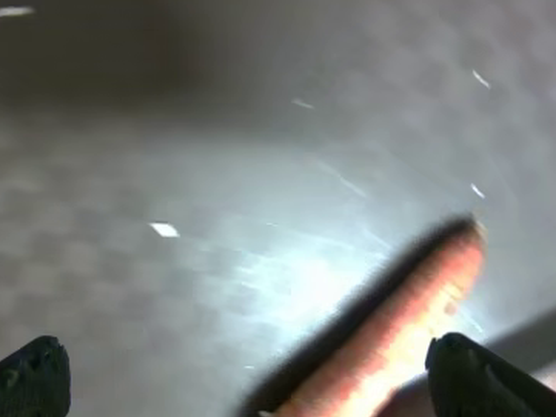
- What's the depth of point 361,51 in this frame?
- 17.5 cm
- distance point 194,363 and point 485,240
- 12.2 cm
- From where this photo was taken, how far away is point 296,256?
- 19.0 cm
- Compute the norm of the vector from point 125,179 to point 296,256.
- 6.9 cm
